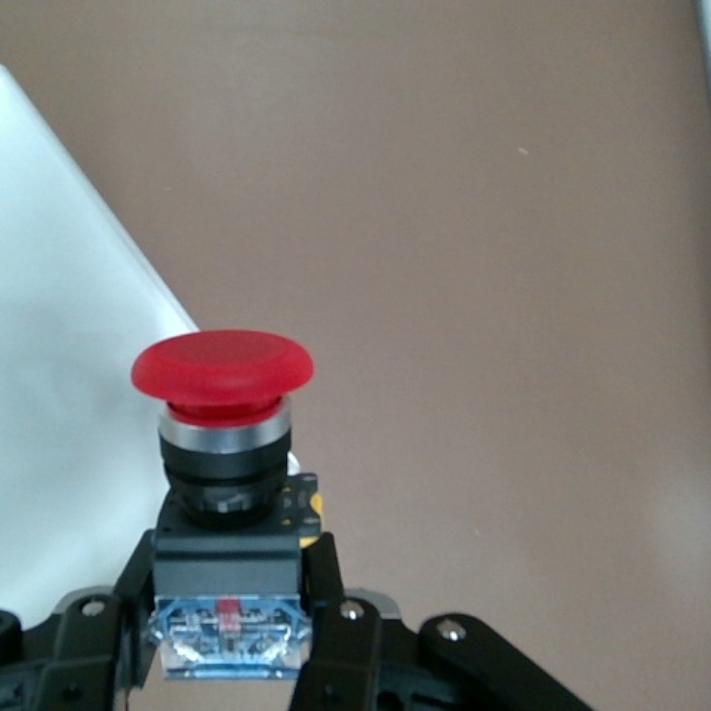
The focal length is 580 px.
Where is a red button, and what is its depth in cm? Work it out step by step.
Pixel: (221, 378)
Opposite edges: (132, 379), (308, 379)
Size in pixels = 308 - 132 = 176 px
Real size ~ 4.1 cm
Distance from the camera = focal length * real size / size in pixels = 580 * 4.1 / 176 = 13.5 cm
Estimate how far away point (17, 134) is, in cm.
33.4
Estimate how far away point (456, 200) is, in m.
0.474
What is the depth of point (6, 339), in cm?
31.3
